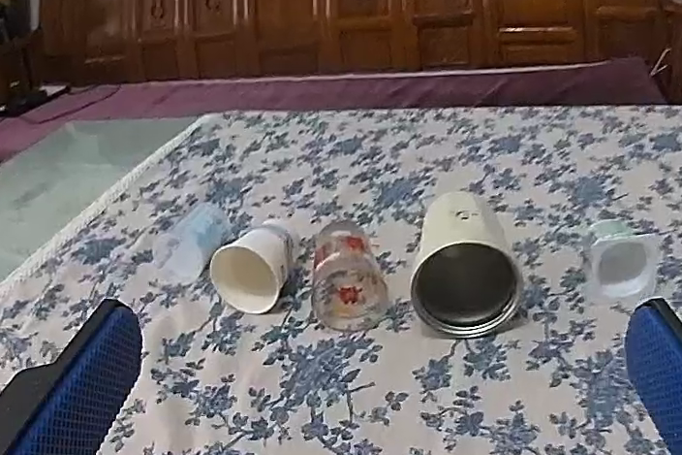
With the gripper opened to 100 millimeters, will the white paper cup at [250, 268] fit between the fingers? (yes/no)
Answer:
yes
